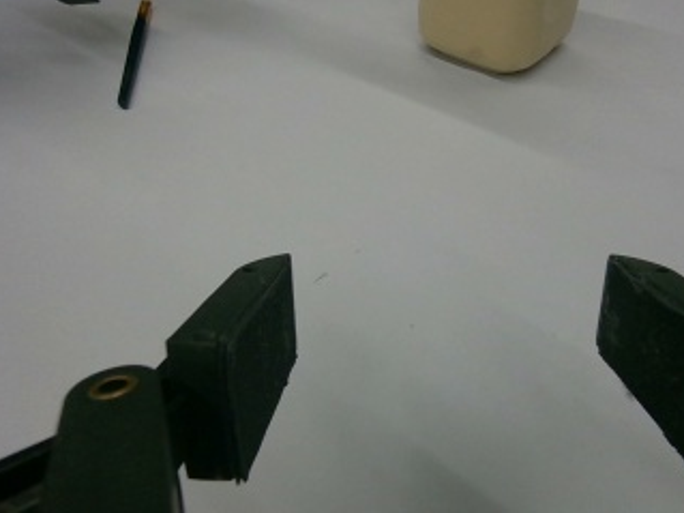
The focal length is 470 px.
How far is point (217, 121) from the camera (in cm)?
25.5
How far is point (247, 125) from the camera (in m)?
0.253
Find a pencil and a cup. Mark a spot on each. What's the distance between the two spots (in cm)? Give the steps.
Pencil: at (134, 54), depth ~ 29.7 cm
Cup: at (498, 31), depth ~ 26.3 cm
Offset across the image ~ 22.7 cm
Depth offset = 29.7 - 26.3 = 3.4 cm
Distance = sqrt(offset across the image**2 + depth offset**2) = sqrt(22.7**2 + 3.4**2) = 23.0 cm
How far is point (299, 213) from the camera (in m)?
0.209
